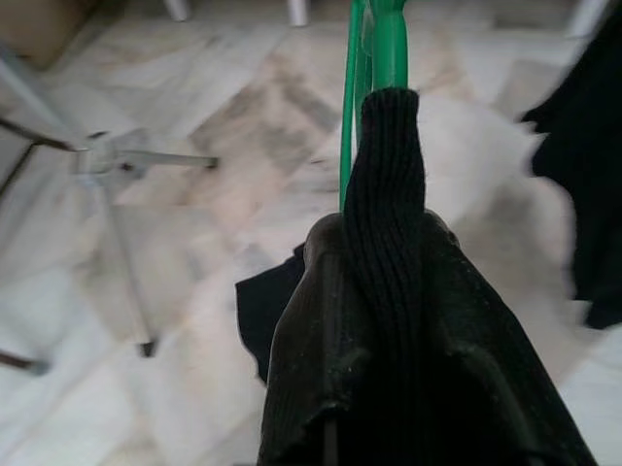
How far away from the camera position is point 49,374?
0.743m

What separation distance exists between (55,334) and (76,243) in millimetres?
197

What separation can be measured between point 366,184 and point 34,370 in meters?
0.908

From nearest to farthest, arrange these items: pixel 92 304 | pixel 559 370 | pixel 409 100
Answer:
pixel 409 100 < pixel 559 370 < pixel 92 304

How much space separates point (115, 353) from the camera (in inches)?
29.24

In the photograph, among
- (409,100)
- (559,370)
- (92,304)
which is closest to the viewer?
(409,100)

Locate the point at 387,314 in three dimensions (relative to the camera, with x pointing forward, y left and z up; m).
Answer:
(0.058, -0.011, -0.013)

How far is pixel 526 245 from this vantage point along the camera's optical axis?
78.3 centimetres

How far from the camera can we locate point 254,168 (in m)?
0.894

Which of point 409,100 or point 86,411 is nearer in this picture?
point 409,100

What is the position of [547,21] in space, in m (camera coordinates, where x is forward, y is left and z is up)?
(0.986, -0.594, 0.522)

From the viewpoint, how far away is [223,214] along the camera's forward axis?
0.849m

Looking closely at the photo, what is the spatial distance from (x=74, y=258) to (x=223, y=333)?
1.269 feet

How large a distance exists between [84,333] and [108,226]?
0.297 metres

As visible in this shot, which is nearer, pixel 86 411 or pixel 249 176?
pixel 86 411

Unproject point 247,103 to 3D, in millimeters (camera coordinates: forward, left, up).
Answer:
(989, 164, 316)

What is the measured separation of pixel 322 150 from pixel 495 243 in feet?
1.369

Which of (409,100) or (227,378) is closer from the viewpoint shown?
(409,100)

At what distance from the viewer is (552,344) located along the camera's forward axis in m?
0.670

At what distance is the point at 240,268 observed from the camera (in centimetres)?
78.9

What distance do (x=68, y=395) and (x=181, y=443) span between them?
0.809 feet

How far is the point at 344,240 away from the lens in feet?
0.211

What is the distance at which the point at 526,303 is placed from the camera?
0.730 metres
